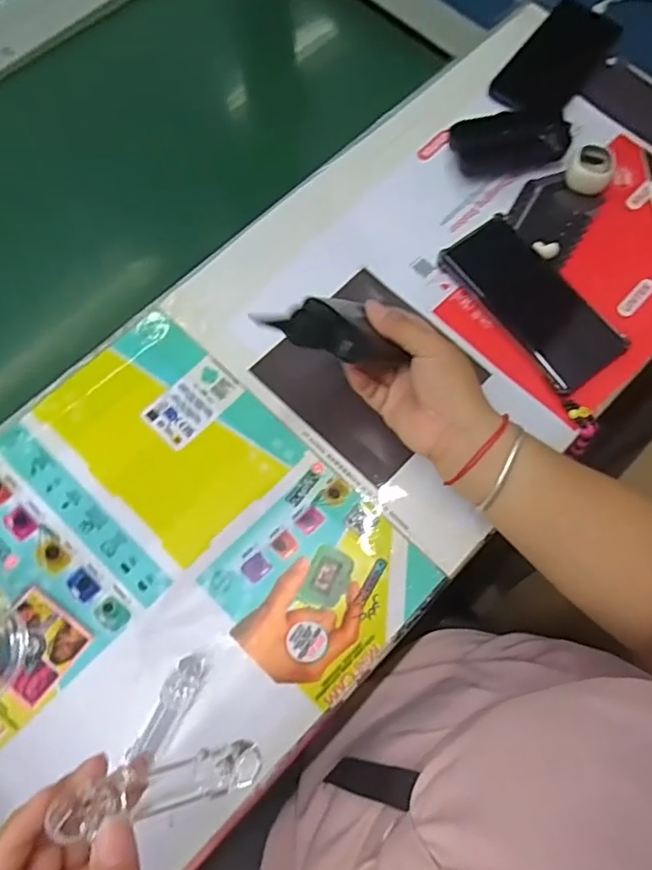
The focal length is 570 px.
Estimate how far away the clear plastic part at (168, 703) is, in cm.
38.7
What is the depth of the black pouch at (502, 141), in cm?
52.8
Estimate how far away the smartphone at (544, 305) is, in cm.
48.5
